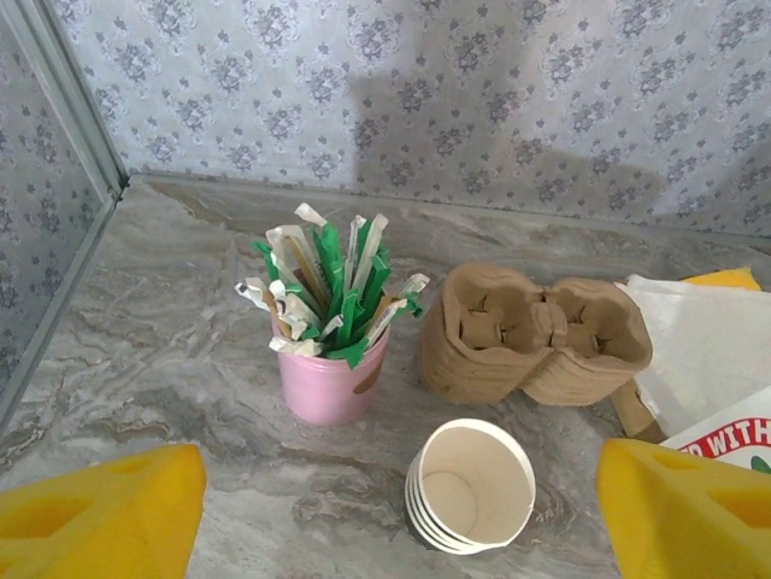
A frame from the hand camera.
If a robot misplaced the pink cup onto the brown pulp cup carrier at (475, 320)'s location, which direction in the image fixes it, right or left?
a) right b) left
b
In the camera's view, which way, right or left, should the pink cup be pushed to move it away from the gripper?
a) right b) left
b
